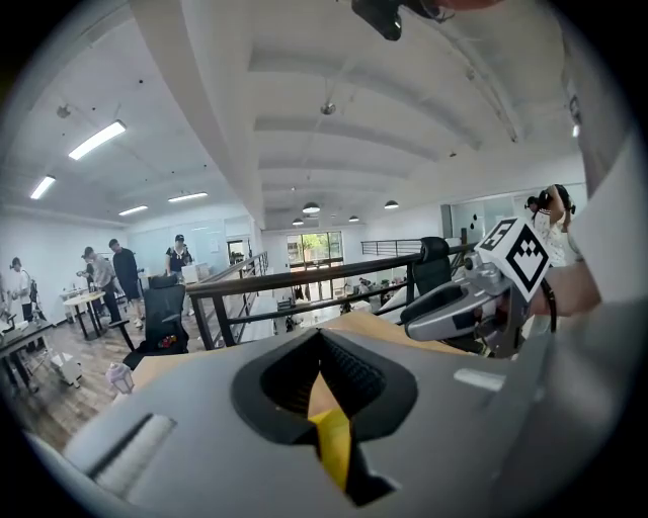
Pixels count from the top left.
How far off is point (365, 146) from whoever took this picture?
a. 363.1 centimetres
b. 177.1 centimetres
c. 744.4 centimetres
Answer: a
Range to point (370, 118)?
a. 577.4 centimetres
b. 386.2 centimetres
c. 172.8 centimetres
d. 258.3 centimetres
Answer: d
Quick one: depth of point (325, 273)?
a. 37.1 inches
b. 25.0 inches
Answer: a
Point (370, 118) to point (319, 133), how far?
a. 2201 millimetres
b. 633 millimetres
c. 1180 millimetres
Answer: c
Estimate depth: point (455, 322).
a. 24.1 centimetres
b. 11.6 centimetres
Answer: b
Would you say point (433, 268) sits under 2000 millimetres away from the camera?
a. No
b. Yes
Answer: b
